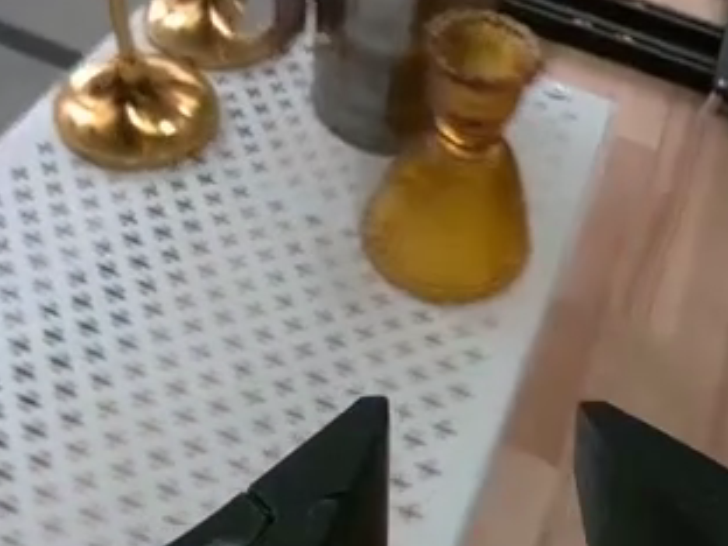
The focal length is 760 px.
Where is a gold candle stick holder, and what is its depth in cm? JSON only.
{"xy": [446, 239], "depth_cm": 27.9}
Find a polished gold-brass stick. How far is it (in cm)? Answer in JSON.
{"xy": [197, 10], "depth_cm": 34.7}
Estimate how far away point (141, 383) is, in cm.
25.8
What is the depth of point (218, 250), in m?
0.293
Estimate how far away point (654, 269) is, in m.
0.526
